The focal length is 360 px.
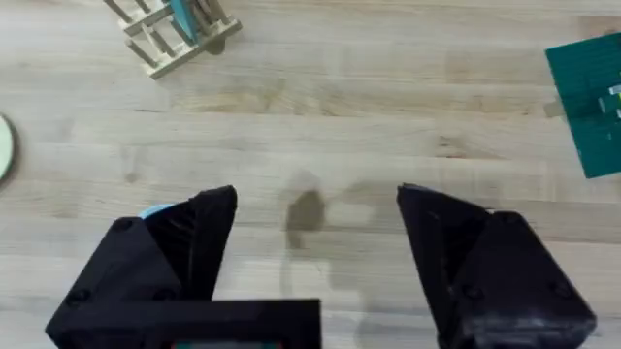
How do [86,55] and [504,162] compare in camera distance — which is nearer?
[504,162]

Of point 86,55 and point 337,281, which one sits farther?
point 86,55

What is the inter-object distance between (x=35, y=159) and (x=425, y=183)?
18.67 inches

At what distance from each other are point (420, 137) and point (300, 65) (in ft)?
0.558

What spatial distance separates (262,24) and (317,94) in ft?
0.378

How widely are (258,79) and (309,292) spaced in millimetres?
262

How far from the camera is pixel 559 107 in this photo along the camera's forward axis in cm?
41.8

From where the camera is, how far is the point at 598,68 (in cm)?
41.9

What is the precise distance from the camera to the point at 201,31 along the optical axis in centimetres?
42.4

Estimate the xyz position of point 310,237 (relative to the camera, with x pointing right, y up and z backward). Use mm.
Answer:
(-4, -80, -412)

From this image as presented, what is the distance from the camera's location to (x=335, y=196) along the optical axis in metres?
0.416

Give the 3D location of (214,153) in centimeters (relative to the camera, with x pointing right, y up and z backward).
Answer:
(-12.0, 1.9, -42.8)

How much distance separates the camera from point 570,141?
41.3 cm

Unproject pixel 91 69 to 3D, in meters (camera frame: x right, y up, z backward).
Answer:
(-0.282, 0.127, -0.448)

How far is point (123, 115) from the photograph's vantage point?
43.8 centimetres

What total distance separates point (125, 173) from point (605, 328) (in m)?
0.574

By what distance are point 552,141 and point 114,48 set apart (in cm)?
54.6

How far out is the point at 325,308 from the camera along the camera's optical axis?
40.1cm

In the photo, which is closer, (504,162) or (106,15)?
(504,162)

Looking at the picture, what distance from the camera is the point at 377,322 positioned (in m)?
0.398

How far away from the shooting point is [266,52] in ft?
1.447
